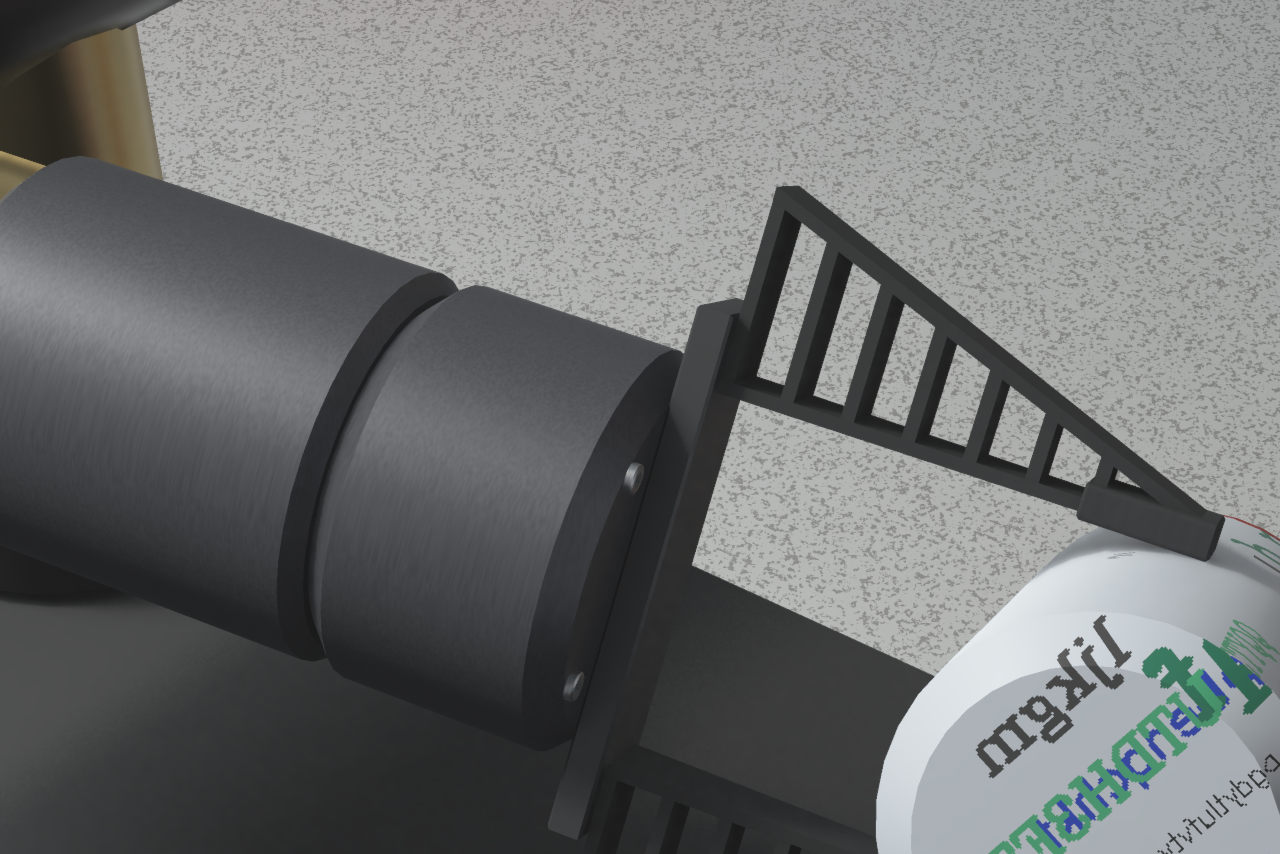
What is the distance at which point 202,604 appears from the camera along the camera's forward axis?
41.9cm

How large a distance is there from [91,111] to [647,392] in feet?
0.652

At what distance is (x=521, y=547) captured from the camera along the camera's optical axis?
1.277 ft

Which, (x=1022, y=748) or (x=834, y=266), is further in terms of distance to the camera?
(x=834, y=266)

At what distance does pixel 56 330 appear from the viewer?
1.348ft

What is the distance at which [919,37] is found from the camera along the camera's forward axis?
1.975 m

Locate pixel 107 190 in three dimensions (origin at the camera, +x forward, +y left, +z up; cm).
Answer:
(42.8, 8.8, 3.9)

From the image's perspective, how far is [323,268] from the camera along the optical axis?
1.367ft

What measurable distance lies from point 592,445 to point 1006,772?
0.285 ft

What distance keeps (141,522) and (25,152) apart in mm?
162

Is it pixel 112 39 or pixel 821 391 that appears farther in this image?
pixel 821 391

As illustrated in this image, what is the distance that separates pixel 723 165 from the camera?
6.089ft

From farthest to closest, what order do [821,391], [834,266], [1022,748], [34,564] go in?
1. [821,391]
2. [34,564]
3. [834,266]
4. [1022,748]

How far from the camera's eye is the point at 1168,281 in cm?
174.6

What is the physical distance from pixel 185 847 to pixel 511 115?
1.395 m

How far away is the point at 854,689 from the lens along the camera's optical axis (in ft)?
1.899

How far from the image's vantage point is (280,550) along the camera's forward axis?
0.403 m

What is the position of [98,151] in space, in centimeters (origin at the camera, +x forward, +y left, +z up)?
(55.7, 11.6, 5.9)

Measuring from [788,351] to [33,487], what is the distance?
1.299m

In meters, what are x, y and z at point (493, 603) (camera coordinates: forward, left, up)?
(0.391, 0.022, -0.027)

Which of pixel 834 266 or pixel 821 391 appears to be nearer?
pixel 834 266

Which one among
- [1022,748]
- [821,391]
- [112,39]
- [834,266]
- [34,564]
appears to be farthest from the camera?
[821,391]

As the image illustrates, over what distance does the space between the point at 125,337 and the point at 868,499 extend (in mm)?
1205
